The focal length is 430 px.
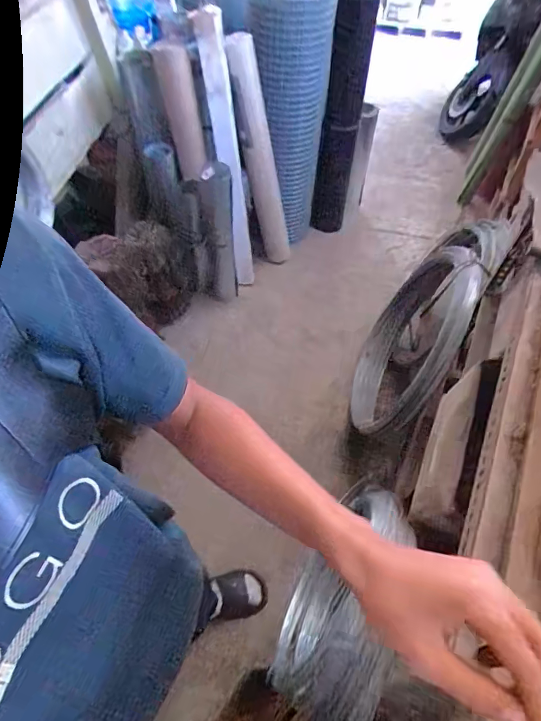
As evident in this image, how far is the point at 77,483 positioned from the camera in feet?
0.84

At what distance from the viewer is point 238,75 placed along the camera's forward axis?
1.59 metres

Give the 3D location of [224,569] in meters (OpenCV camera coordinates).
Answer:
(-0.142, 0.639, 1.308)

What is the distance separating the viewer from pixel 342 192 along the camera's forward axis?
84.91 inches

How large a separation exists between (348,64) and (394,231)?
38.73 inches

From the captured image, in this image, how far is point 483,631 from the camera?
269 millimetres

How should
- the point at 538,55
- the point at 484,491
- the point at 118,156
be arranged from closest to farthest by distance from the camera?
the point at 484,491 < the point at 118,156 < the point at 538,55

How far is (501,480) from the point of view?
51.0 cm

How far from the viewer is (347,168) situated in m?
2.04

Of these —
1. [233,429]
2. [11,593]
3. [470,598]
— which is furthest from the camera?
[233,429]

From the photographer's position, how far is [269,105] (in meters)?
1.74

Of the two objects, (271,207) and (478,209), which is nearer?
(271,207)

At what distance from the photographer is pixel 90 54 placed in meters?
1.60

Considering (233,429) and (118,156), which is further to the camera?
(118,156)

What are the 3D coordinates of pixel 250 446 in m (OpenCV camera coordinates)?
(-0.019, 0.081, 0.402)

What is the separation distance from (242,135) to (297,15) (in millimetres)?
433

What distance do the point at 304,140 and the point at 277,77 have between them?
266mm

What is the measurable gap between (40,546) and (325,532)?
20.3 cm

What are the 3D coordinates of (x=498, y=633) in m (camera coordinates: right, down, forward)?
(0.141, 0.169, 0.265)

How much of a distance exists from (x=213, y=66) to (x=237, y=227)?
0.61 meters

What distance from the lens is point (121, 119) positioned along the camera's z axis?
1708 mm

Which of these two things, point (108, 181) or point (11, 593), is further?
point (108, 181)

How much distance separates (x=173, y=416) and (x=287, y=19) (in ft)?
5.56
